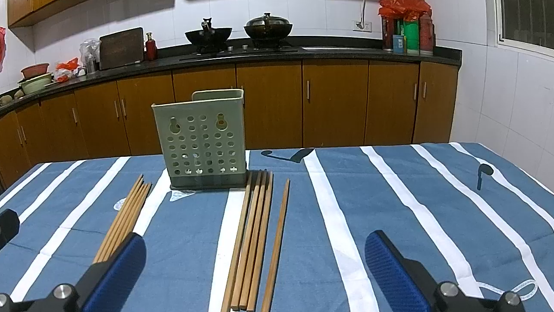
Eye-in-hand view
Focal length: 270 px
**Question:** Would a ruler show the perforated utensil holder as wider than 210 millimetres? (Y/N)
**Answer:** N

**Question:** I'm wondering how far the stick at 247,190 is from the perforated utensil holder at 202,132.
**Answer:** about 111 millimetres

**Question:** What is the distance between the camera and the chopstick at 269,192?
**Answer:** about 398 millimetres

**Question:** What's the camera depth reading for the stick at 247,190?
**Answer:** about 401 millimetres

